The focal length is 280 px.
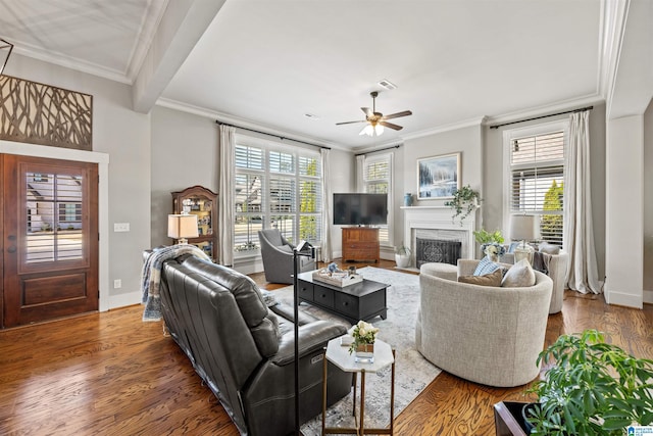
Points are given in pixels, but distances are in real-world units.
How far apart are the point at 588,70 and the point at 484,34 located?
1.89 m

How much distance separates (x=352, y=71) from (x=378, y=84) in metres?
0.51

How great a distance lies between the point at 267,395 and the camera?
152cm

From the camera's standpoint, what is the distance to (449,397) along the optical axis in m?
1.98

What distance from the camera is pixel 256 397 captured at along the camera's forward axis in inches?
58.6

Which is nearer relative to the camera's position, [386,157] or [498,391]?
[498,391]

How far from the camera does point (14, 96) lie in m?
3.18

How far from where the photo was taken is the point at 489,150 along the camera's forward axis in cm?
555

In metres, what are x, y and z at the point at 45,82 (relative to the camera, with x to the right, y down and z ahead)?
(-3.36, -1.62, 3.35)

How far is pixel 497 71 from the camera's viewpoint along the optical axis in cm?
367

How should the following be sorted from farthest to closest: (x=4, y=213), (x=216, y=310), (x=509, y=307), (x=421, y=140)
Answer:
(x=421, y=140), (x=4, y=213), (x=509, y=307), (x=216, y=310)

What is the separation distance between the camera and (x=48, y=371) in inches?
91.4

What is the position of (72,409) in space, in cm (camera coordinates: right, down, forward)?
(-170, 129, 188)

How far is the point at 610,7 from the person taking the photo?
237 cm

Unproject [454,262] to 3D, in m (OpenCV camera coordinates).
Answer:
(2.63, 0.92, 5.76)

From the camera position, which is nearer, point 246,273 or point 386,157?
point 246,273

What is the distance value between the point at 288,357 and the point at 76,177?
3747mm

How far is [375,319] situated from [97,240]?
371cm

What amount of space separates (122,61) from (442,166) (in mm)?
5669

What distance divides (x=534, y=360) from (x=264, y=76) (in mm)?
4160

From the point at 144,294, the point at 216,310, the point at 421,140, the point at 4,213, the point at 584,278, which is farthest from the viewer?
the point at 421,140

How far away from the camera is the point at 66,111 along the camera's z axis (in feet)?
11.4

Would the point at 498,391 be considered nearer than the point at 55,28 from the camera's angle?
Yes
